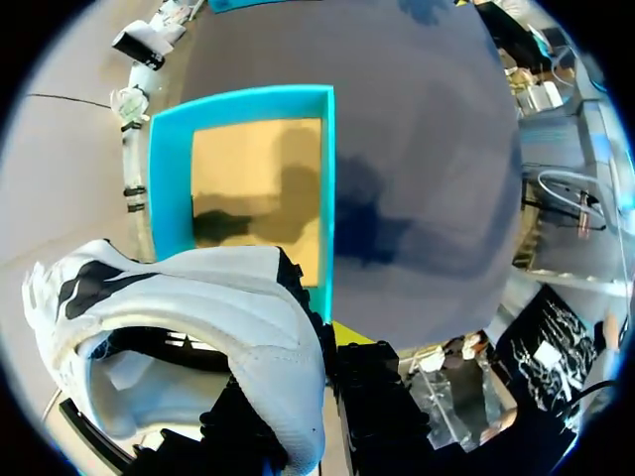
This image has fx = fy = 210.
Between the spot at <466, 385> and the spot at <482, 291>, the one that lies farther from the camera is the spot at <466, 385>.
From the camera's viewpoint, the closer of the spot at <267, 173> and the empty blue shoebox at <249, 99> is the empty blue shoebox at <249, 99>.
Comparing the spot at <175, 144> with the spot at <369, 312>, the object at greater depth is the spot at <369, 312>.
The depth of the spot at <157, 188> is 272mm.
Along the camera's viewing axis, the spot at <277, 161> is 383mm out.
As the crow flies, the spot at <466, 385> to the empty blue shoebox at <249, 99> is 2606mm.
